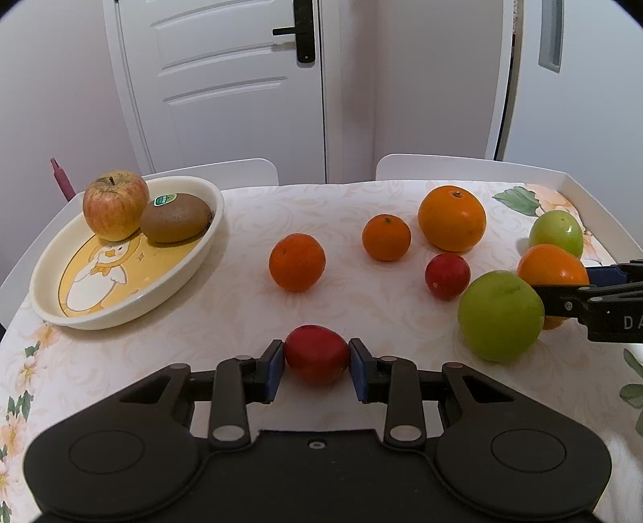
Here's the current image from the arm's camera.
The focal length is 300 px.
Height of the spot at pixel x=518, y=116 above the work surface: 8.5 cm
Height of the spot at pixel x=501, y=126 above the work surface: 6.0 cm
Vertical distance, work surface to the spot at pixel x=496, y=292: 4.2 cm
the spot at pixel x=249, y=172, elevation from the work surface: 2.2 cm
